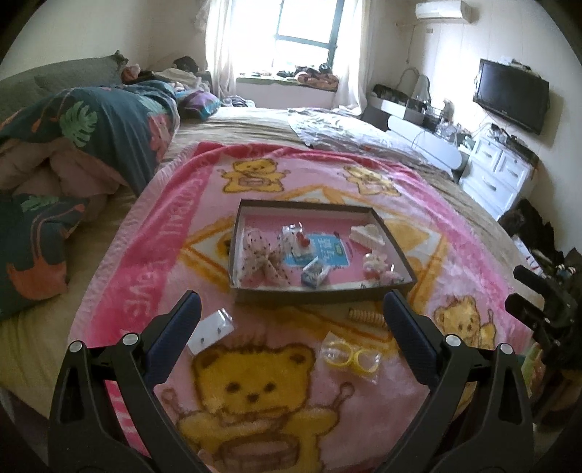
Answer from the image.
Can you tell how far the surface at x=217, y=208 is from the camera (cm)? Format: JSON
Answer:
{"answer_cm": 47.8}
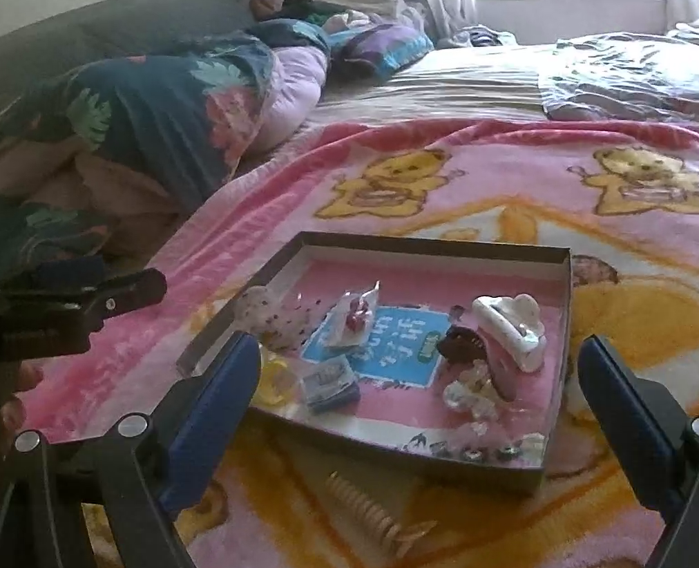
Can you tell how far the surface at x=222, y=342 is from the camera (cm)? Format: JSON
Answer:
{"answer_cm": 39.1}
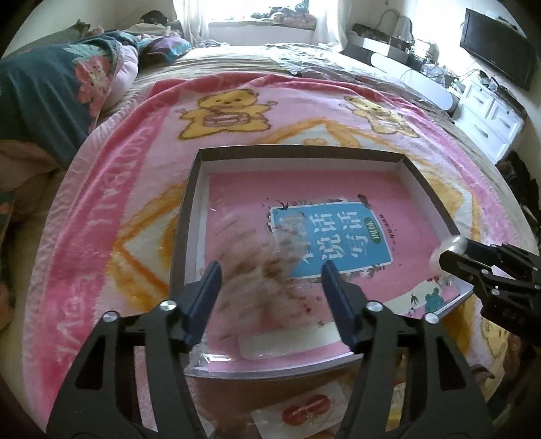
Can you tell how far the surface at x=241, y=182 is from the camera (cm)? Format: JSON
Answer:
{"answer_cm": 24.3}
